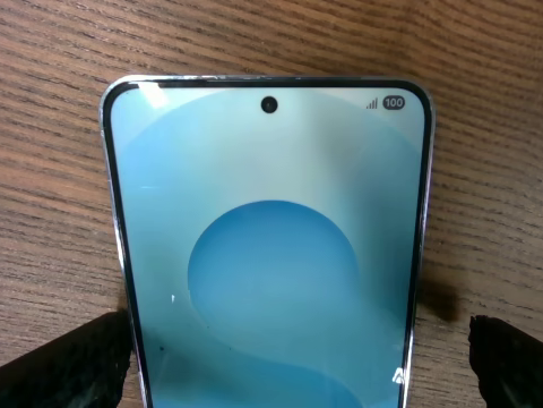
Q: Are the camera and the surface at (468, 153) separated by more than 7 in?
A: no
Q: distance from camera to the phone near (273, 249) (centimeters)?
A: Depth: 8.9 cm.
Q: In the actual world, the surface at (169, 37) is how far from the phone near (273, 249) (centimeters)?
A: 5.3 cm or so.
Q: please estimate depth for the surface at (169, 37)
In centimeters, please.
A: The depth is 8.3 cm.
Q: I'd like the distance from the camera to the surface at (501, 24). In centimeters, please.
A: I'd estimate 7.9 cm.
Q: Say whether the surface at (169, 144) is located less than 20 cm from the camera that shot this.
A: yes
